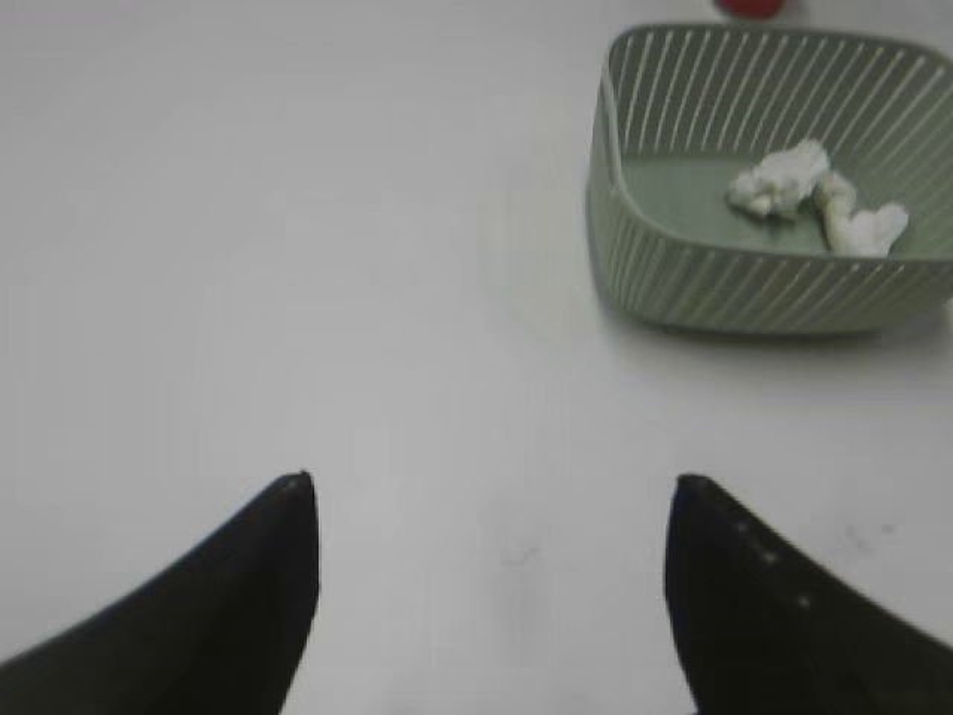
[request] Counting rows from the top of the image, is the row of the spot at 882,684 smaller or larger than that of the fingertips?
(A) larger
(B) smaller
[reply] (A)
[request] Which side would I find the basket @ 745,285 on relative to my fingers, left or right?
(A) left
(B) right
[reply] (B)
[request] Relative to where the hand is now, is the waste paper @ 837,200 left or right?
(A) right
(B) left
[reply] (A)
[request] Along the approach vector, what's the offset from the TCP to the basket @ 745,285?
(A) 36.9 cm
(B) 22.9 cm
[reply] (B)
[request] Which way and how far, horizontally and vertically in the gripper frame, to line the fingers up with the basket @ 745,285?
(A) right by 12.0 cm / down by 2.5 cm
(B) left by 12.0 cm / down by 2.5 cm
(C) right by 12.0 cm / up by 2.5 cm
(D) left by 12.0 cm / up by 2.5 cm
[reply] (A)
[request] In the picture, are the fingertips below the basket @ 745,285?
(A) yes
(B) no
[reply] (A)
